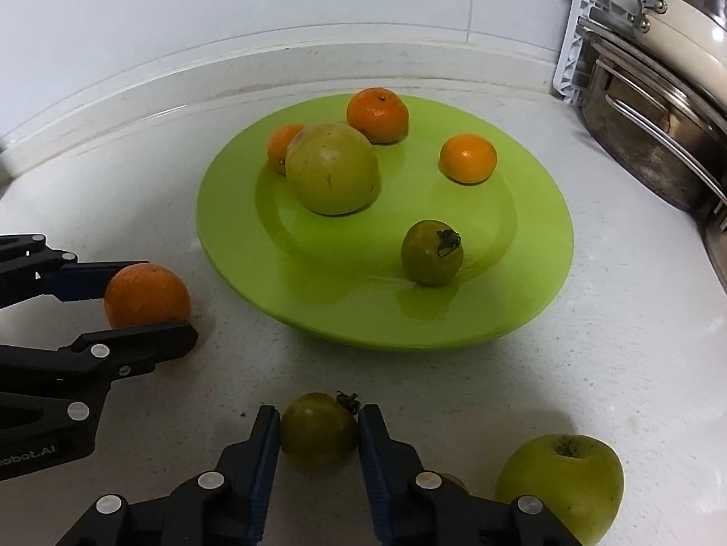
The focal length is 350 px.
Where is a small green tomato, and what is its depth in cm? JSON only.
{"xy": [432, 253], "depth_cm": 13.8}
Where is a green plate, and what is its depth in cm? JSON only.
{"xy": [510, 306], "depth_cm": 13.5}
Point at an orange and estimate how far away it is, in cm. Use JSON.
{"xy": [146, 295], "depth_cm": 13.3}
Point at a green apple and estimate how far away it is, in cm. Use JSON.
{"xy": [561, 483], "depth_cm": 7.7}
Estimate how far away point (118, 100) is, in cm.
27.1
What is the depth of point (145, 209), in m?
0.214
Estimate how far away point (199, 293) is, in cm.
17.2
